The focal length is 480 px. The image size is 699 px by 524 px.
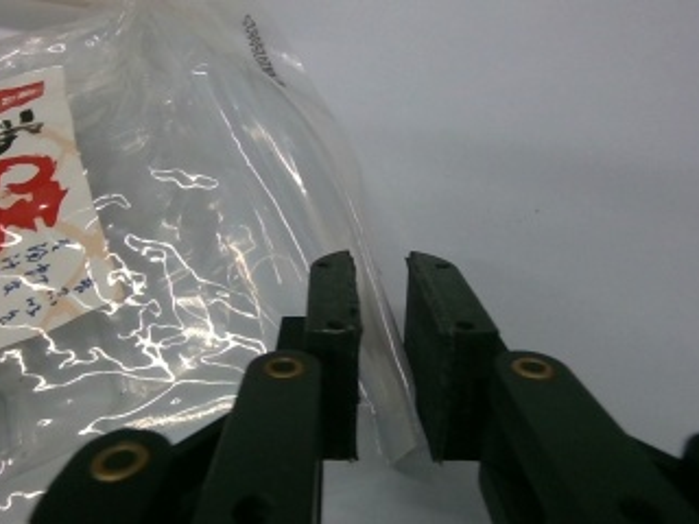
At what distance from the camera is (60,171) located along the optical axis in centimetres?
13.4

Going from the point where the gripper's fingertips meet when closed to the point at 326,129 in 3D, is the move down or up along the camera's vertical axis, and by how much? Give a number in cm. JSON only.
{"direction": "up", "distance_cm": 5.1}

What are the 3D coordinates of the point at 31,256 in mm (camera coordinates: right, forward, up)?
(-83, 121, 1)

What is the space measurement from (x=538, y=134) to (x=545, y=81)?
0.080 ft

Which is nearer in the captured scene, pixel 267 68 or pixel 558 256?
pixel 558 256

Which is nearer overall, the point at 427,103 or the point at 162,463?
the point at 162,463

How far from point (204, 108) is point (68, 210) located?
5.9 centimetres

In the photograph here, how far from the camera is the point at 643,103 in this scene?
0.500 ft

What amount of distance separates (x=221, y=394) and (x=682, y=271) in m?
0.12

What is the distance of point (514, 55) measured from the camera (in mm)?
168

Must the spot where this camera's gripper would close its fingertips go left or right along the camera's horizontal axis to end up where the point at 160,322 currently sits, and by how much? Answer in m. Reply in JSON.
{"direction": "left", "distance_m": 0.054}

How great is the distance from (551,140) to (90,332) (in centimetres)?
14.1

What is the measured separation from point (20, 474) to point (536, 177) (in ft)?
0.49

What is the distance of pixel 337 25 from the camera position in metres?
0.18

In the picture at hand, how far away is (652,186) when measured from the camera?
0.14 m

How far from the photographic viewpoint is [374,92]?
0.535ft

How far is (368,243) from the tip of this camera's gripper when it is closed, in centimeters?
1.7

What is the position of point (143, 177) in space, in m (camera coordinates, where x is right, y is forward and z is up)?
(-0.066, 0.149, 0.027)

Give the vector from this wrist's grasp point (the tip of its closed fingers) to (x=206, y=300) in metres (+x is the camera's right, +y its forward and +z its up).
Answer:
(-0.044, 0.011, -0.002)

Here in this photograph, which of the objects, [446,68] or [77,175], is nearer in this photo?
[77,175]

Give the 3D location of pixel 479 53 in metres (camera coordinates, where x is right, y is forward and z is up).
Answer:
(0.046, 0.170, 0.074)

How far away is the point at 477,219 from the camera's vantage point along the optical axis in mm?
135

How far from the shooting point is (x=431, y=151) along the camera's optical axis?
0.15 m

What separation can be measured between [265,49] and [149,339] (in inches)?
4.65

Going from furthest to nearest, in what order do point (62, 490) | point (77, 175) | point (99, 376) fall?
point (77, 175)
point (99, 376)
point (62, 490)

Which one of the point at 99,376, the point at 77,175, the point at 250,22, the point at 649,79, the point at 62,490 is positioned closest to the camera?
the point at 62,490

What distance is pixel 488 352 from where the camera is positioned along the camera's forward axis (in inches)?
2.93
